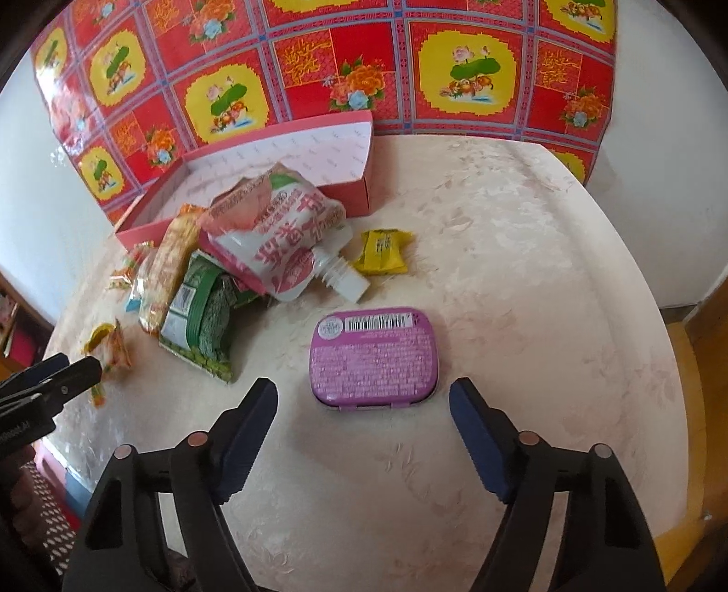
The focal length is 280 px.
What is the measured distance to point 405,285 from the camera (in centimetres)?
16.1

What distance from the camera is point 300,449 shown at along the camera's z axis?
4.45 inches

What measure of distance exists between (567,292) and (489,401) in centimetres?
8.4

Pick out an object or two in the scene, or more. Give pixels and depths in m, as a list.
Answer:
- small yellow candy (382,251): 0.158 m
- purple tin (373,357): 0.119 m
- pink spouted pouch (281,237): 0.133 m

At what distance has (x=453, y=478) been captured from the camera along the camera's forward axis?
0.098 meters

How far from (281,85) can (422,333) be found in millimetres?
318

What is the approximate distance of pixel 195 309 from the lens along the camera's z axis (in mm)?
126

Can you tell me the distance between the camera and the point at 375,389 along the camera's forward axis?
0.111 meters

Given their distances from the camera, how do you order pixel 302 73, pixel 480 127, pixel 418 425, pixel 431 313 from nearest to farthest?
1. pixel 418 425
2. pixel 431 313
3. pixel 302 73
4. pixel 480 127

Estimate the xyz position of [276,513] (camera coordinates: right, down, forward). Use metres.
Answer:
(-0.040, 0.097, 0.094)

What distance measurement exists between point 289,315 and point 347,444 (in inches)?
3.16

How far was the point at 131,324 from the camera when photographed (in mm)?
172

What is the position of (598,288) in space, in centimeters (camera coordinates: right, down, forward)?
(14.9, -0.6, 13.3)

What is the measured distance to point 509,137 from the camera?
287 millimetres

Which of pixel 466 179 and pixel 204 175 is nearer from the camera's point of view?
pixel 466 179

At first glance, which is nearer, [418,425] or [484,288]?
[418,425]

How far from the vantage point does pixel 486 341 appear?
0.133 m

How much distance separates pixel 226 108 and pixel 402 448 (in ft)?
1.286
